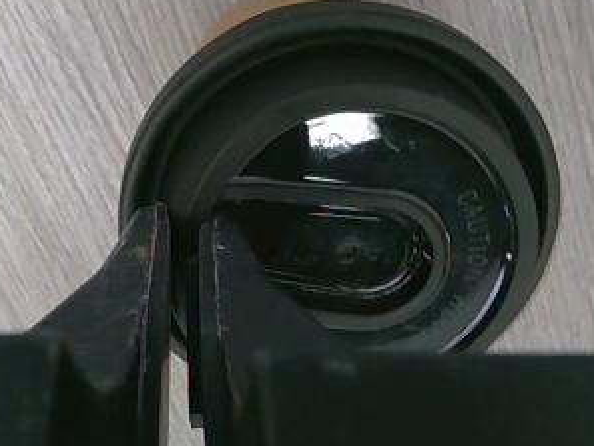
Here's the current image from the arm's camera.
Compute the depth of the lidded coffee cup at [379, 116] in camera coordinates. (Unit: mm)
It's roughly 141 mm from the lens.
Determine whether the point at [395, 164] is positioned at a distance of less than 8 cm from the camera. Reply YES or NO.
NO
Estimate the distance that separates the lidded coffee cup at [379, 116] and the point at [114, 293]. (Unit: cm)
My estimate is 6 cm.
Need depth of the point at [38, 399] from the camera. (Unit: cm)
It's 4 cm away.
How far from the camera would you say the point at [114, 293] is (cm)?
Approximately 10 cm.
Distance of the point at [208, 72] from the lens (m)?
It's roughly 0.14 m from the lens.
